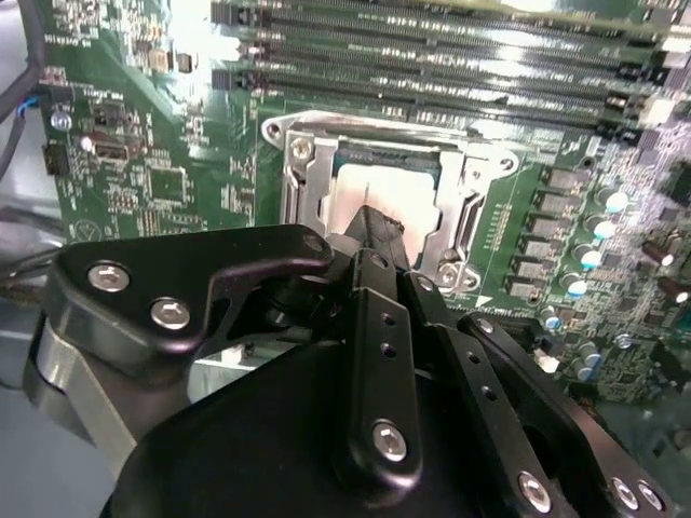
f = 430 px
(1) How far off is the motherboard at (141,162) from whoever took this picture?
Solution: approximately 0.182 metres
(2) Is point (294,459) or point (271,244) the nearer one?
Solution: point (294,459)
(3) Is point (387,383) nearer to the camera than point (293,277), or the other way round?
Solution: point (387,383)
